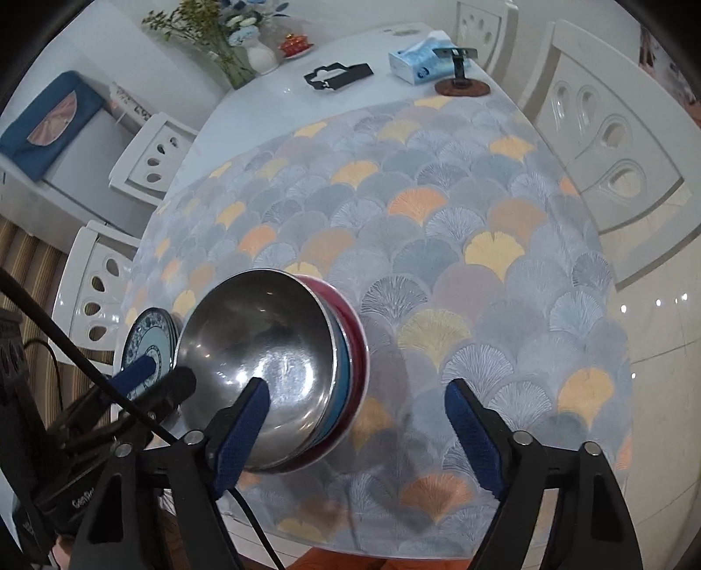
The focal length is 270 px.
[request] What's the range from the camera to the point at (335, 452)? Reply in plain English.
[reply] The point at (335, 452) is at a depth of 20.5 cm.
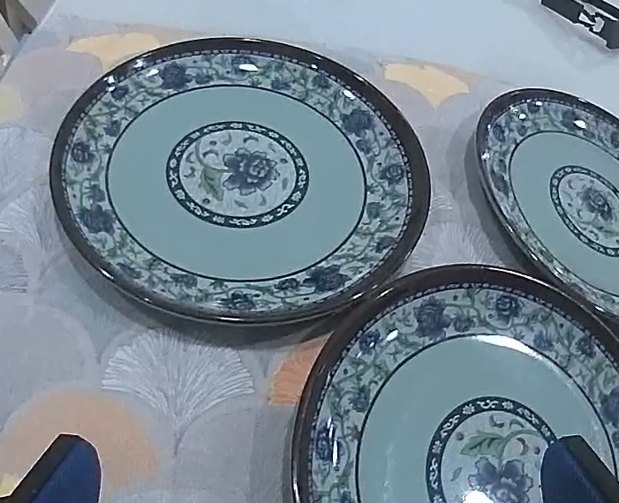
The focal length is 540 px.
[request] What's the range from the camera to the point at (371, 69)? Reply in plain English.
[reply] The point at (371, 69) is at a depth of 32.2 cm.
